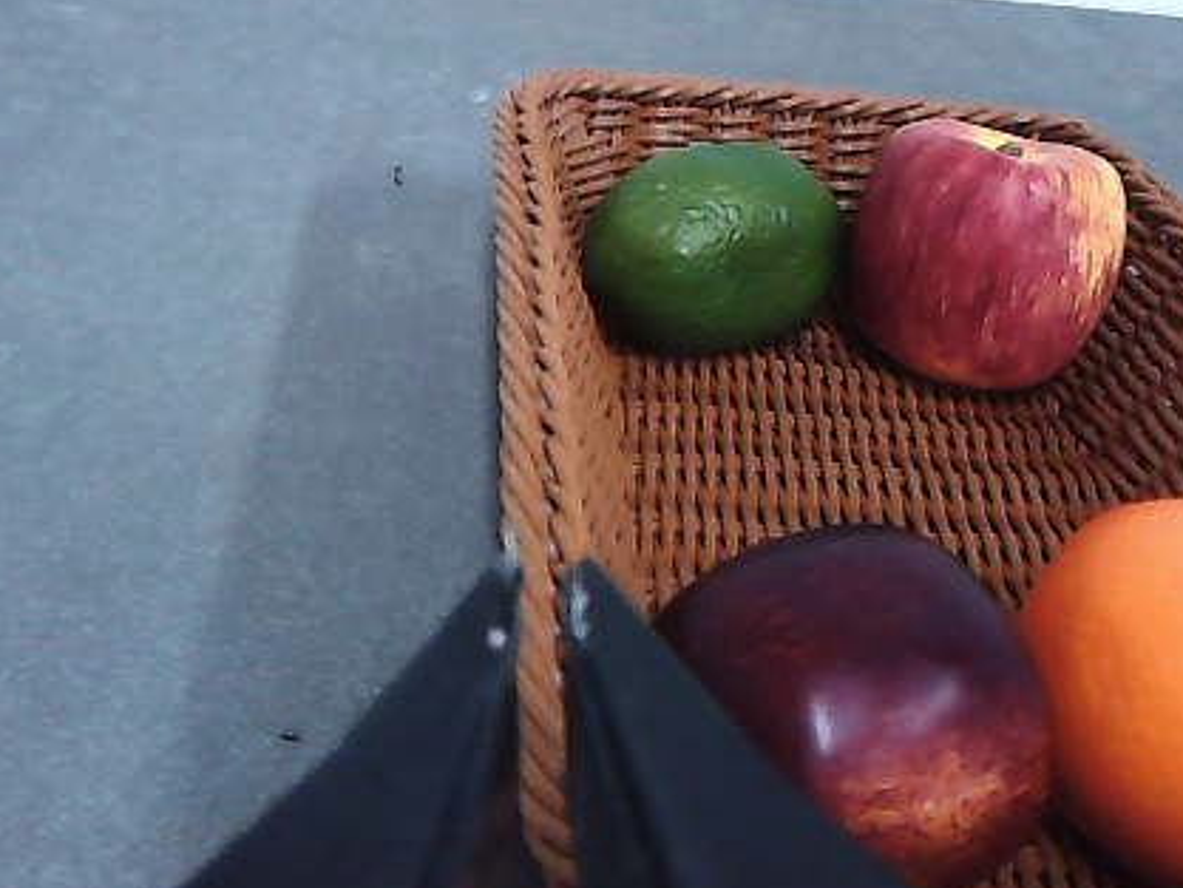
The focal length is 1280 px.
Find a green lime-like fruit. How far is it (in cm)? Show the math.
Position in the image: (710, 245)
Endpoints: (585, 248), (838, 248)
Apparent size = 838 - 585 = 253 px
True size ≈ 7.0 cm
Depth = focal length · true size / apparent size = 1280 · 7.0 / 253 = 35.4 cm
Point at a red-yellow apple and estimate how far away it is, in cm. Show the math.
Position in the image: (988, 231)
Endpoints: (854, 229), (1114, 287)
Apparent size = √((1114 - 854)² + (287 - 229)²) = 266 px
True size ≈ 6.8 cm
Depth = focal length · true size / apparent size = 1280 · 6.8 / 266 = 32.7 cm
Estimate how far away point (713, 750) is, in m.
0.091
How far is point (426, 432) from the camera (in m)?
0.343
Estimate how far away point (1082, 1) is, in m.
0.747
